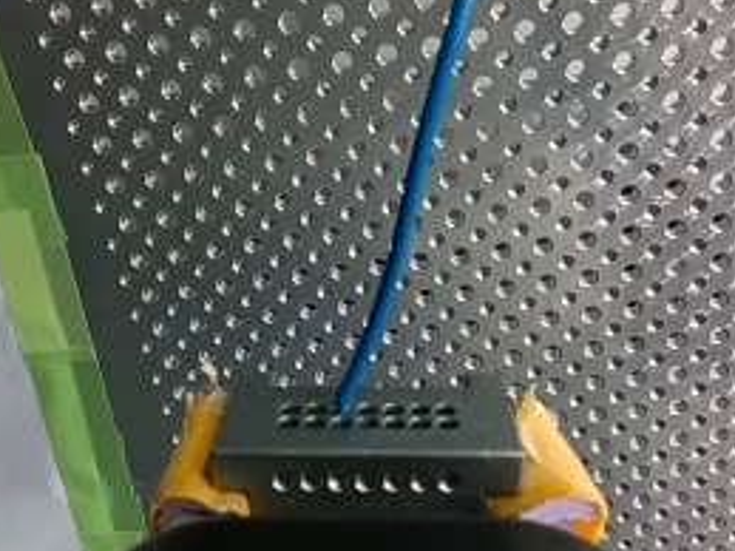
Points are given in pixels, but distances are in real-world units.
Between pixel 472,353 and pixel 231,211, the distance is 0.142 meters.
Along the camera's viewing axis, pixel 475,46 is 0.376 meters out.
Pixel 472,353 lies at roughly 0.441 meters from the camera.
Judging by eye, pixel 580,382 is 0.443 meters from the camera.
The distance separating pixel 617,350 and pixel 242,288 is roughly 0.193 meters.
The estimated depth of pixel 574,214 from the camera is 0.404 meters.
